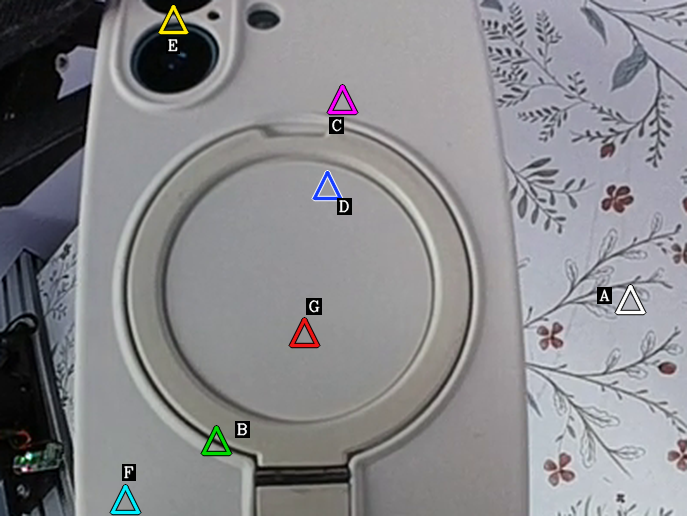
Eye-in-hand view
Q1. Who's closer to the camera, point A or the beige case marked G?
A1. The beige case marked G

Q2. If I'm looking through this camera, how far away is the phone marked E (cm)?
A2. 10.0 centimetres

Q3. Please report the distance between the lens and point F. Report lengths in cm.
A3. 8.0 centimetres

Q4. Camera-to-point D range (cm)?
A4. 9.6 centimetres

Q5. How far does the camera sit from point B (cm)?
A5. 8.4 centimetres

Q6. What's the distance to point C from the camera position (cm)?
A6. 9.9 centimetres

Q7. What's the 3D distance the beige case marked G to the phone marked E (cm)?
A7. 6.2 centimetres

